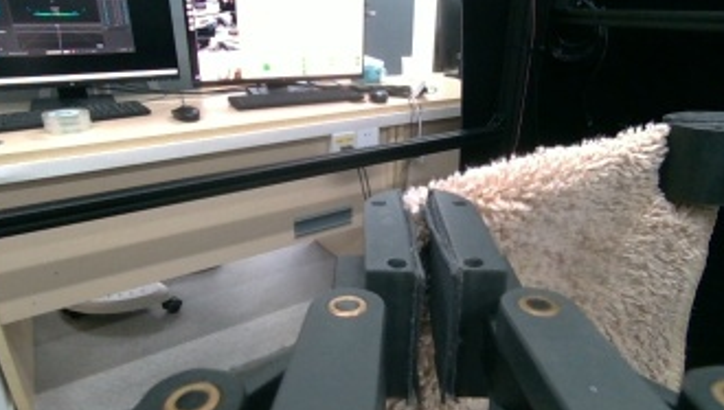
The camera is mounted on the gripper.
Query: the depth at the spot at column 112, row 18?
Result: 53in
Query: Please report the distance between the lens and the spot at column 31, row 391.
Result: 51in
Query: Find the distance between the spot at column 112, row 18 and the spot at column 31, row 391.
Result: 42in
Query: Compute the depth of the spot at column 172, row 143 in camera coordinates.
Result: 45in
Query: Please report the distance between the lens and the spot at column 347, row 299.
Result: 3in
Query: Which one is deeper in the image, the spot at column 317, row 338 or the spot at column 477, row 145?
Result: the spot at column 477, row 145
